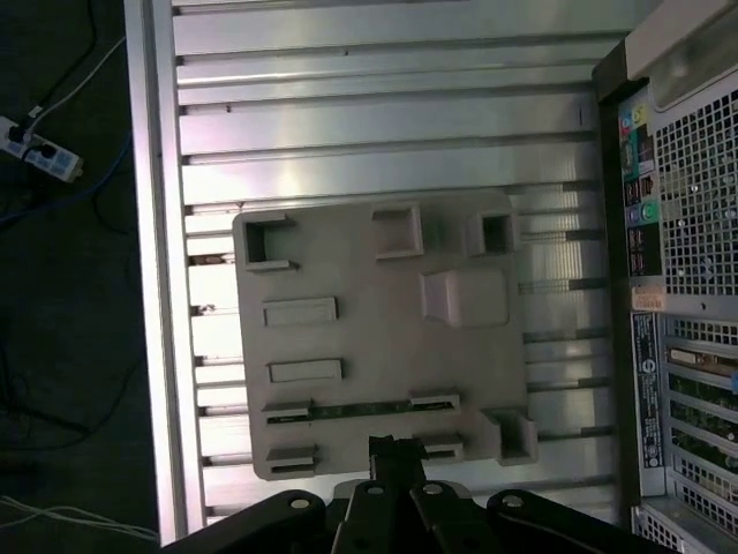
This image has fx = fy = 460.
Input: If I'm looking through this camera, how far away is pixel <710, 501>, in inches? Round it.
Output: 12
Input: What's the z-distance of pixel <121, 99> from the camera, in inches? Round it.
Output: 46
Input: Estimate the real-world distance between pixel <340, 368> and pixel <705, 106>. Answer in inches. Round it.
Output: 11
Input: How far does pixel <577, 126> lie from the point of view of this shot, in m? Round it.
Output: 0.36
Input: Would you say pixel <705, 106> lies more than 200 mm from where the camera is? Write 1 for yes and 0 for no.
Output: 1
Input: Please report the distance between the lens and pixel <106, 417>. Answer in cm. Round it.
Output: 116
